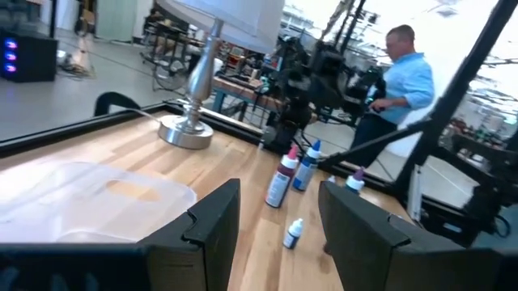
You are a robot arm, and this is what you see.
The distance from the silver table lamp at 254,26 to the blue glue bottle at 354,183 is 33.2 centimetres.
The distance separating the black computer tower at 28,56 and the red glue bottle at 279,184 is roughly 379.9 centimetres.
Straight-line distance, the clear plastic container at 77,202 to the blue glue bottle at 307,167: 41.6 centimetres.
